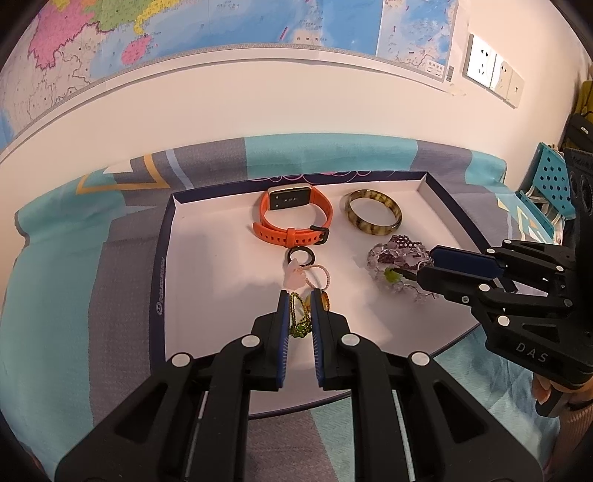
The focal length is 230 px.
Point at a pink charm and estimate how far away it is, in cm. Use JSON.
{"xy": [295, 280], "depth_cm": 16.7}
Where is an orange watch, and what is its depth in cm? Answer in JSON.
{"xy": [295, 194], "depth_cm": 21.2}
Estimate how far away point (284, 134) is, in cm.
25.3
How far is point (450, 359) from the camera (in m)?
0.131
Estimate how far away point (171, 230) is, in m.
0.175
